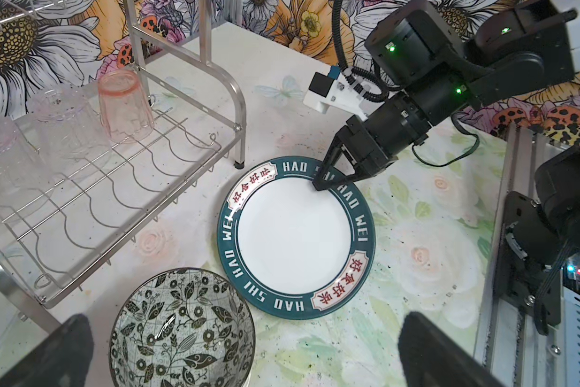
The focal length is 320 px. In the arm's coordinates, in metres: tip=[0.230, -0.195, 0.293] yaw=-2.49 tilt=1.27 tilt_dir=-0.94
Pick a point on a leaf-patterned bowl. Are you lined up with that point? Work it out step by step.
Leaf-patterned bowl: at (182, 348)
Where the gripper would land, going straight down: below the picture
Offset right in the picture ≈ -0.046 m
Offset up in the picture ≈ 0.064 m
Picture right, in the arm's axes = (cos(yaw), sin(yaw)) = (cos(-2.49), sin(-2.49)) = (-0.795, -0.606)
Picture up, in the arm's axes = (-sin(yaw), cos(yaw)) = (0.606, -0.795)
Move = offset right * picture right + offset up * picture up = -0.046 * (-0.795, -0.606) + 0.064 * (0.606, -0.795) = (0.075, -0.023) m
Target = tip + move = (0.230, -0.195) + (0.075, -0.023) = (0.305, -0.218) m
Distance to move = sqrt(0.075^2 + (-0.023)^2) = 0.078 m
Lined up (within 0.02 m)? 0.078 >= 0.02, so no
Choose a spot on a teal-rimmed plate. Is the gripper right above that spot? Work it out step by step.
Teal-rimmed plate: at (294, 238)
Where the gripper would land, going straight down: below the picture
Offset right in the picture ≈ 0.086 m
Offset up in the picture ≈ 0.207 m
Picture right, in the arm's axes = (cos(yaw), sin(yaw)) = (cos(-2.49), sin(-2.49)) = (-0.795, -0.606)
Picture up, in the arm's axes = (-sin(yaw), cos(yaw)) = (0.606, -0.795)
Move = offset right * picture right + offset up * picture up = 0.086 * (-0.795, -0.606) + 0.207 * (0.606, -0.795) = (0.057, -0.217) m
Target = tip + move = (0.230, -0.195) + (0.057, -0.217) = (0.287, -0.412) m
Distance to move = sqrt(0.057^2 + (-0.217)^2) = 0.224 m
Lined up (within 0.02 m)? 0.224 >= 0.02, so no
